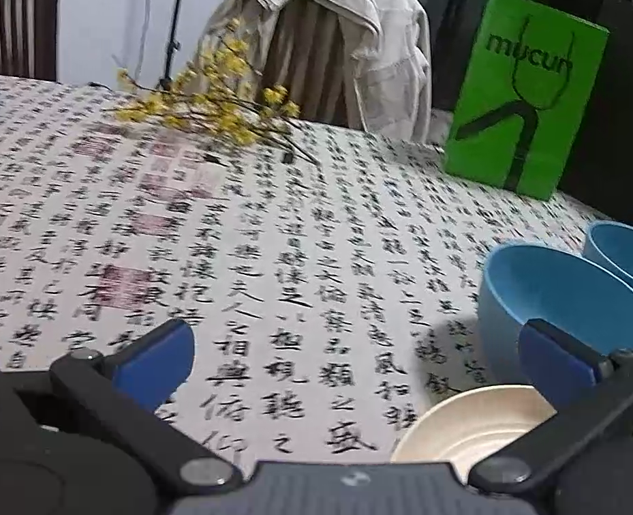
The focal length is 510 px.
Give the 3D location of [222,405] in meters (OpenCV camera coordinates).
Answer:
(-0.058, 0.090, 0.299)

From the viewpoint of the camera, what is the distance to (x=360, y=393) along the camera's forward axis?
0.331m

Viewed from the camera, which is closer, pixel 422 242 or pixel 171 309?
pixel 171 309

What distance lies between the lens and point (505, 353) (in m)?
0.322

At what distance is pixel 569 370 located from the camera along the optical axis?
0.107 m

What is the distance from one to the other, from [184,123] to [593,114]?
0.628m

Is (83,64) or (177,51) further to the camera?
(177,51)

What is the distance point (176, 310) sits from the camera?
1.182 ft

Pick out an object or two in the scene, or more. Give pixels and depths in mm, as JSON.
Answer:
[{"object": "blue bowl", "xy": [560, 306], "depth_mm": 407}, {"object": "counter", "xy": [253, 262], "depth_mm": 434}, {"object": "cream plate", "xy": [471, 429], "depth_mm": 276}]

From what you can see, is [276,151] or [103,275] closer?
[103,275]

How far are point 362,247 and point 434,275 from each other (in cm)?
7.5

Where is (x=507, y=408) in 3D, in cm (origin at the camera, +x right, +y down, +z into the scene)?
(11.3, 9.4, 28.5)

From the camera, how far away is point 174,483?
2.40 inches

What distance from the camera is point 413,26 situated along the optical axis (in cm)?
126.1

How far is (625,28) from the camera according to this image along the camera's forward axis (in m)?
0.623

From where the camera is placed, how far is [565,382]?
0.109 m

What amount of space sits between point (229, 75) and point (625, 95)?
1.955 ft

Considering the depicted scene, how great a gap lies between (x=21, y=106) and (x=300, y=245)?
1.546 feet
